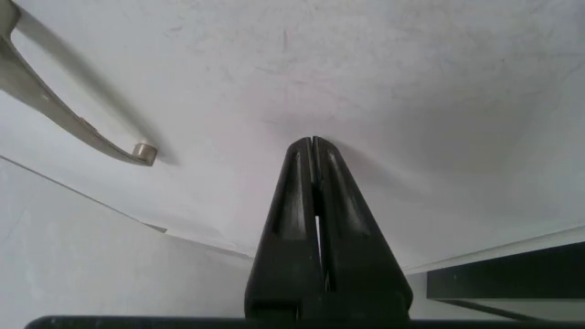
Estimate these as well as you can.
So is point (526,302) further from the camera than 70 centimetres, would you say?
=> nope
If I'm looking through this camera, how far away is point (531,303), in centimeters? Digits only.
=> 42.7
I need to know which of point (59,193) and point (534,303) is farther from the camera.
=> point (59,193)
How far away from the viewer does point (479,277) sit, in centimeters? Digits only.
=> 52.8
